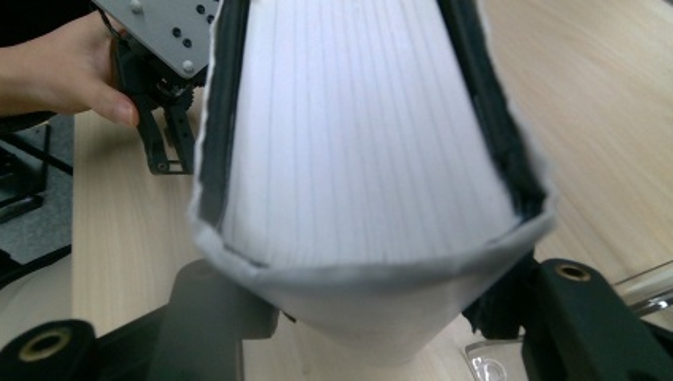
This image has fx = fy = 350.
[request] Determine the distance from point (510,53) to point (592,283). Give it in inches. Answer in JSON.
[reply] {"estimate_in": 12.7}
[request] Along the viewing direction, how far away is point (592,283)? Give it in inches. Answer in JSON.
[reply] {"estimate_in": 2.7}
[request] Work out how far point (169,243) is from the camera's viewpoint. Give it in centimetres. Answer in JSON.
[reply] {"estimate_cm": 27.0}
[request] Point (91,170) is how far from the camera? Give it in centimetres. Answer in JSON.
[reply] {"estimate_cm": 31.5}
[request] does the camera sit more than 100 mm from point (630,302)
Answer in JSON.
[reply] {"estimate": true}
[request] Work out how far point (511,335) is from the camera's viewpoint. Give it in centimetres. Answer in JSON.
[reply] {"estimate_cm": 8.1}
